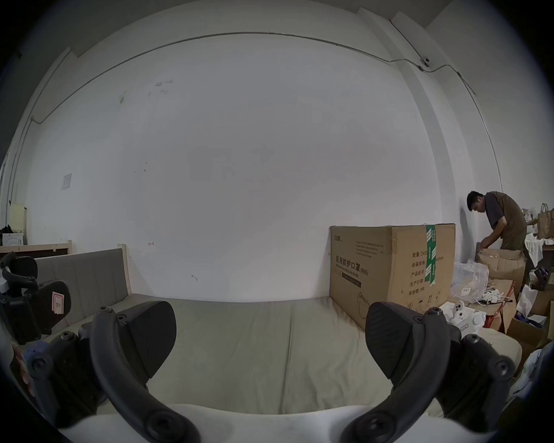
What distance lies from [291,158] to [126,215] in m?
1.30

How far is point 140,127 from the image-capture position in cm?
101.9

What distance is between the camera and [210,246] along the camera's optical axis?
1.06 metres

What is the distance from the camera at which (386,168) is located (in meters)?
1.19

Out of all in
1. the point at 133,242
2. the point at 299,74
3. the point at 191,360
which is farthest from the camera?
the point at 299,74

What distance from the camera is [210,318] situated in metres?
0.80

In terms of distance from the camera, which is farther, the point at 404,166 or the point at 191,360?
the point at 404,166

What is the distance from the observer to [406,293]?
0.55 meters

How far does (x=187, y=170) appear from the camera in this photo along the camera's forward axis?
3.466 ft

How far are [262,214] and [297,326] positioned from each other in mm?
685

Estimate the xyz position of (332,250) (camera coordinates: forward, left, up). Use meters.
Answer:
(1.119, -0.375, -0.192)

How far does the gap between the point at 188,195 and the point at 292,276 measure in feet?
2.87

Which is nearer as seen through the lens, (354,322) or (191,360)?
(191,360)

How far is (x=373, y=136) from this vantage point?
46.64 inches

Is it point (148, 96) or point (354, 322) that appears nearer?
point (354, 322)

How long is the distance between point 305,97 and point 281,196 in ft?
2.80

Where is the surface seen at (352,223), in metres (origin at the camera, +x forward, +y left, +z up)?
(1.155, -0.537, -0.015)

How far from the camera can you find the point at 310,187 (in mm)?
1132

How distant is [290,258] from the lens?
110.6 centimetres

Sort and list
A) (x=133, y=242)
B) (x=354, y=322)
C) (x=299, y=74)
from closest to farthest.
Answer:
(x=354, y=322), (x=133, y=242), (x=299, y=74)

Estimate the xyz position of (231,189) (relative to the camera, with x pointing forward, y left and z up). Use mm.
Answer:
(1082, 296, 209)

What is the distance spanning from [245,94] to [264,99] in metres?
0.17

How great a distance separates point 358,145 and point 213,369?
5.172 feet
